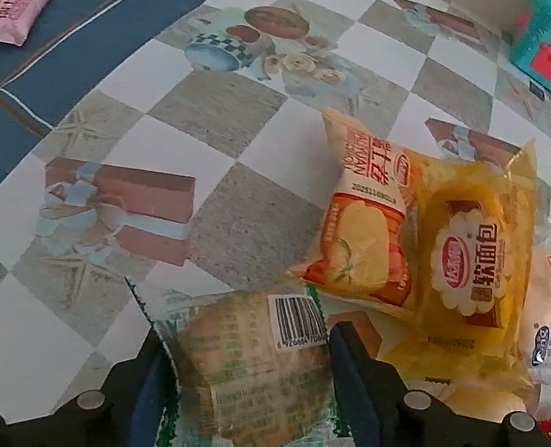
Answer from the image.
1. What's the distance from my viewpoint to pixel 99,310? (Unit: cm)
16.0
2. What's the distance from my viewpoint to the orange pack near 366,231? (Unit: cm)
15.3
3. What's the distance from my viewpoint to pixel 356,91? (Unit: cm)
24.0
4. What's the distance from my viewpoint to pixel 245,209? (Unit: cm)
19.2
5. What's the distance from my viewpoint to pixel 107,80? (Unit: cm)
22.5
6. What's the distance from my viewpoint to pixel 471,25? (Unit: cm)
31.8
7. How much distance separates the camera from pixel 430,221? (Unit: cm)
15.2
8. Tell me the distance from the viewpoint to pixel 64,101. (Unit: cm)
21.3
